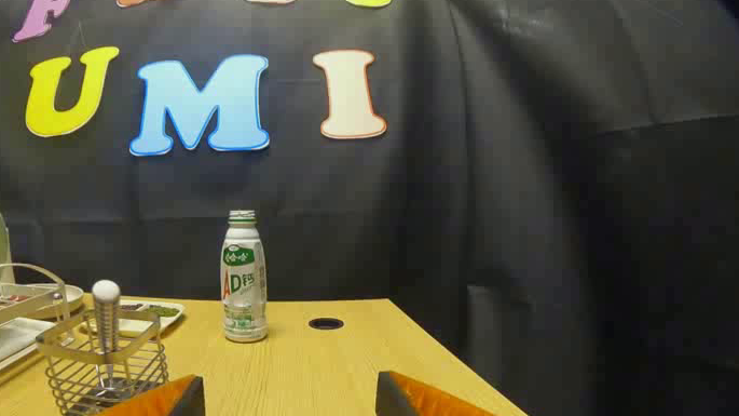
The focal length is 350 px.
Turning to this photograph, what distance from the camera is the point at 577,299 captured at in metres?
0.588

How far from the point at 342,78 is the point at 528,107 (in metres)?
0.463

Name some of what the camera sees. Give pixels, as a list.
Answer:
- wire basket (106, 374)

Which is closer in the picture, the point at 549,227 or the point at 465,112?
the point at 549,227

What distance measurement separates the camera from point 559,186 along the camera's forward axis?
2.157 feet

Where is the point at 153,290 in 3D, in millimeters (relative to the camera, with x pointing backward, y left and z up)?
(-686, 493, -214)

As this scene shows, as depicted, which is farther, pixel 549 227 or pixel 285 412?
pixel 549 227

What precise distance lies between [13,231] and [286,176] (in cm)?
77.3

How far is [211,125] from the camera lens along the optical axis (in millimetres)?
764

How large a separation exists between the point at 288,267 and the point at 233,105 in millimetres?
468

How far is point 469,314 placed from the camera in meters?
0.787

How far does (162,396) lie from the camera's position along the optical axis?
3.96 inches

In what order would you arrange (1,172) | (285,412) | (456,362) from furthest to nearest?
1. (1,172)
2. (456,362)
3. (285,412)

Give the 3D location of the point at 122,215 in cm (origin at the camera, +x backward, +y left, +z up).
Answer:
(-68.3, 57.2, -0.8)

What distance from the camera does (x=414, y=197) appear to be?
2.839 feet

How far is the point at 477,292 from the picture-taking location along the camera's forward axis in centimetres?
78.9

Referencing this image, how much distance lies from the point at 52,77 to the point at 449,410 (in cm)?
118.4

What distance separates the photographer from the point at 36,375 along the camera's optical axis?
19.8 cm
